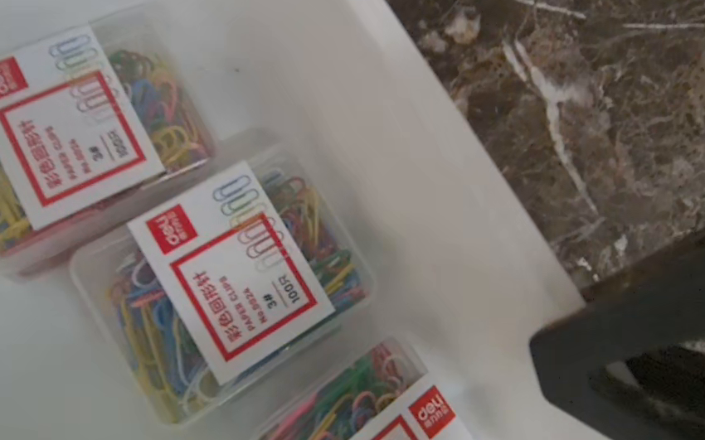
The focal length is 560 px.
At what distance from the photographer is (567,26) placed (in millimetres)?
229

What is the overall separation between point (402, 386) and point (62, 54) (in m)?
0.126

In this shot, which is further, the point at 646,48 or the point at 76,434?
the point at 646,48

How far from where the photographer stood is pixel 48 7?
165 mm

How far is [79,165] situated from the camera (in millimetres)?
151

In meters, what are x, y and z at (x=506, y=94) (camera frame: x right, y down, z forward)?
(0.059, -0.043, 0.215)

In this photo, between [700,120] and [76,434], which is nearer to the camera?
[76,434]

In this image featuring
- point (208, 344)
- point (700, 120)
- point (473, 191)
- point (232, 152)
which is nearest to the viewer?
point (473, 191)

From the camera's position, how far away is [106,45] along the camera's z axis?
0.543 feet

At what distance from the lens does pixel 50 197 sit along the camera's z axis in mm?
148

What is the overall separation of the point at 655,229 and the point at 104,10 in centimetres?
19.8

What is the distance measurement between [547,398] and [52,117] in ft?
0.461

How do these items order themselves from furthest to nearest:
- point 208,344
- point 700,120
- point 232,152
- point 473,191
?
point 700,120 → point 232,152 → point 208,344 → point 473,191

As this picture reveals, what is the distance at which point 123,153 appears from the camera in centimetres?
15.4

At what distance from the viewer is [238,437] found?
0.515 ft

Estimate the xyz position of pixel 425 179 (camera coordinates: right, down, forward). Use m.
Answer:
(0.018, -0.009, 0.138)

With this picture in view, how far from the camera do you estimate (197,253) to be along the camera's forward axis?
5.84 inches

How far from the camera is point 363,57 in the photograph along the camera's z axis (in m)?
0.136

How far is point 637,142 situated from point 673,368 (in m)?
0.135

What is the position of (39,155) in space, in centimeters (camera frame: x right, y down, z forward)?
(-8.1, -1.5, 15.1)

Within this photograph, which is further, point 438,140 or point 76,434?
point 76,434

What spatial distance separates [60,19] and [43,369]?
0.093 meters

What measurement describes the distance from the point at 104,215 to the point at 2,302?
0.134ft
